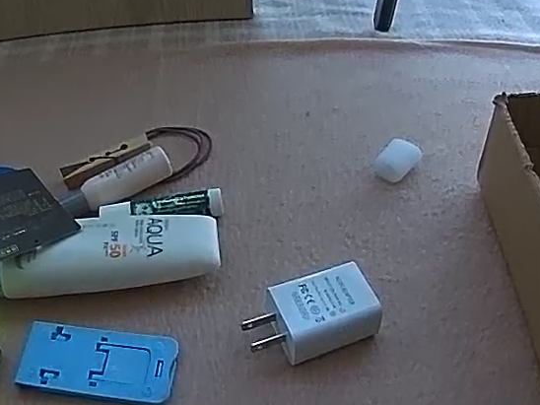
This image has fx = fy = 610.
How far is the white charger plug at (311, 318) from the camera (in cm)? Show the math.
Real span ≈ 3.7 cm
Opposite edges: (297, 279), (325, 353)
Span in the image = √((325 - 297)² + (353 - 279)²) = 79 px
Depth = focal length × real span / span in the image = 610 × 3.7 / 79 = 28.6 cm
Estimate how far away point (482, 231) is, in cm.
32.6
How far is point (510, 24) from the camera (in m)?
0.489
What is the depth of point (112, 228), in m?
0.317
